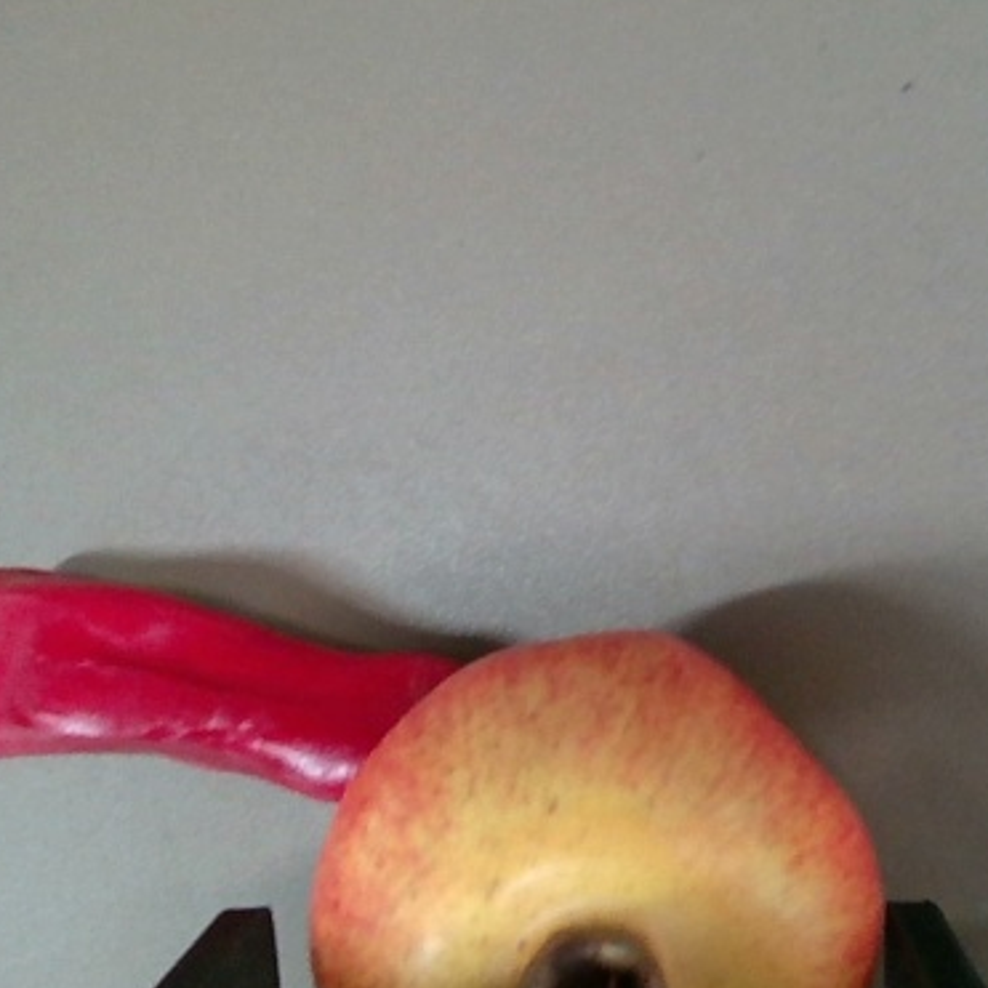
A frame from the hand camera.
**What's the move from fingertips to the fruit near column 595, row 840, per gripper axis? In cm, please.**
Approximately 0.4 cm to the right, 3.3 cm up and 4.6 cm back.

